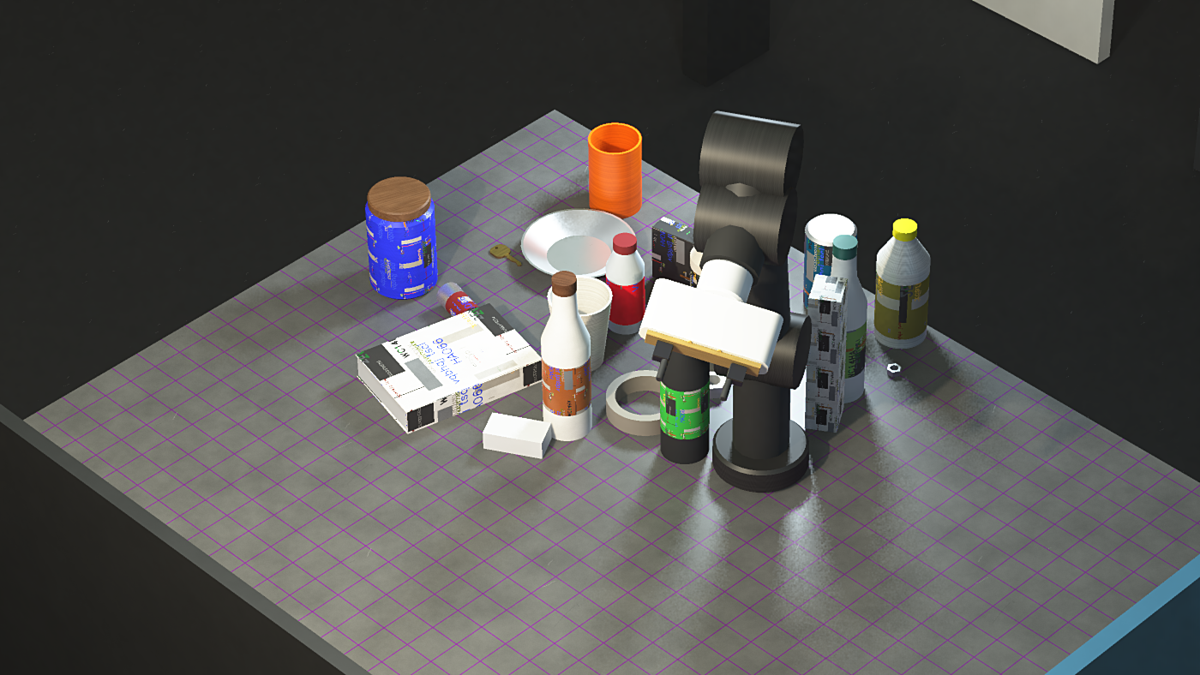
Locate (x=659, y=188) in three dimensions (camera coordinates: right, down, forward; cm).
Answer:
(8.0, -19.9, 497.5)

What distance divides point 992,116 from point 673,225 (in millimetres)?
1572

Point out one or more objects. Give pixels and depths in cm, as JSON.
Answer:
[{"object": "block", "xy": [517, 435], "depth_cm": 454.5}, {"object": "battery", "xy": [454, 299], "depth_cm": 474.5}]

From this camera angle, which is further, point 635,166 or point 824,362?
point 635,166

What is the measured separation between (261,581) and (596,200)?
813 millimetres

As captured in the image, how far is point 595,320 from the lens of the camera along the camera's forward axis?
4615mm

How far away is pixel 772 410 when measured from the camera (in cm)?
444.4

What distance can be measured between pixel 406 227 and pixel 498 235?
215 mm

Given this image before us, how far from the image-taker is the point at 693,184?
6087 mm

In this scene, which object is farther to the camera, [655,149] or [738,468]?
[655,149]

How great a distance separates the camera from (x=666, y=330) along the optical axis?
4091 mm

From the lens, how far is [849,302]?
4531 mm

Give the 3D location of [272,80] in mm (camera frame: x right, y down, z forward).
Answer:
(-559, -439, 6334)

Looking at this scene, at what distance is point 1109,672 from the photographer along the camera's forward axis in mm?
3472

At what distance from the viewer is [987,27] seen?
21.092 ft

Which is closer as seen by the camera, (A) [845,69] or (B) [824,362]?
(B) [824,362]

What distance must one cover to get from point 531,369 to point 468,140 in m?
1.60

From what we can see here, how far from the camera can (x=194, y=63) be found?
6375 millimetres
